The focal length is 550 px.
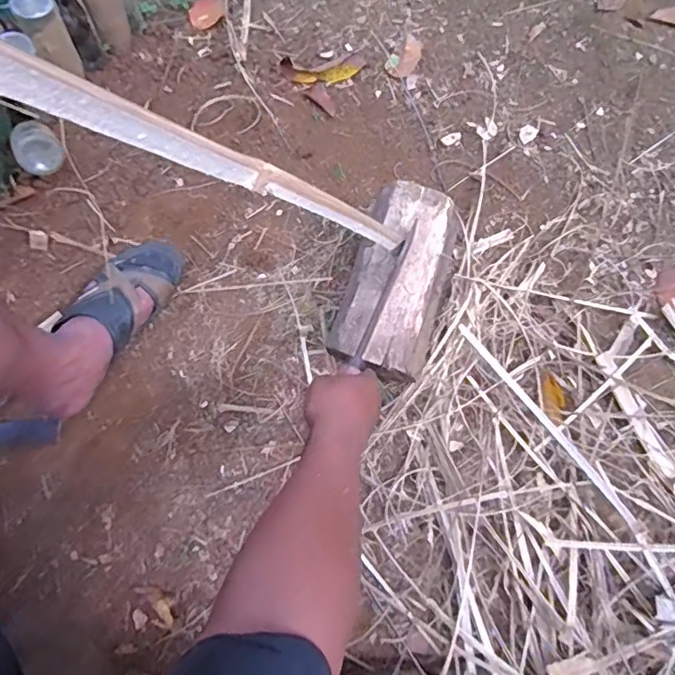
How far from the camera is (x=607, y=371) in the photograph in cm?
76.6

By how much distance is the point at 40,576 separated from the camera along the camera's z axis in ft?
2.513

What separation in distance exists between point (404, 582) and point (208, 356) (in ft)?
1.352

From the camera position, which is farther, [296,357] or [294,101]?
[294,101]

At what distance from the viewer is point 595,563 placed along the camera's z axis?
73.4cm

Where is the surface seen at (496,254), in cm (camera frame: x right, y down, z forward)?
(25.8, -13.5, 85.6)

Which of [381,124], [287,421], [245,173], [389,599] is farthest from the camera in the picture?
[381,124]

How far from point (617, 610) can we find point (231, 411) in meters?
0.568

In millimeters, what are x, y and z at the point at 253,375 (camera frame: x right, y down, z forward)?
(-118, 51, 836)

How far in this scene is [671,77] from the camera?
0.956 m

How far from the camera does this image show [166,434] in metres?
0.816

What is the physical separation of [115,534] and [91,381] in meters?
0.200

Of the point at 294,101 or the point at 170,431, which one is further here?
the point at 294,101

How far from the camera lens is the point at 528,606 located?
72.3cm

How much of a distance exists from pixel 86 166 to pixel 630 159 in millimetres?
924

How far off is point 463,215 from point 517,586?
54.8 cm

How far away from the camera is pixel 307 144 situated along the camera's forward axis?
3.062 feet

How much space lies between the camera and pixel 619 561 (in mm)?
759

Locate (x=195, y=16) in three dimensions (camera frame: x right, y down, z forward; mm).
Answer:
(-274, -627, 1041)

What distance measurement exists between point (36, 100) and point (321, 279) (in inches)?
23.61

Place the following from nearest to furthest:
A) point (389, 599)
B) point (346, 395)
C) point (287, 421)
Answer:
point (346, 395)
point (389, 599)
point (287, 421)

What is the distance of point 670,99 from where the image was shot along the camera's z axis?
94.2 cm

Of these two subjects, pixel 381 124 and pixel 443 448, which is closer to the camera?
pixel 443 448
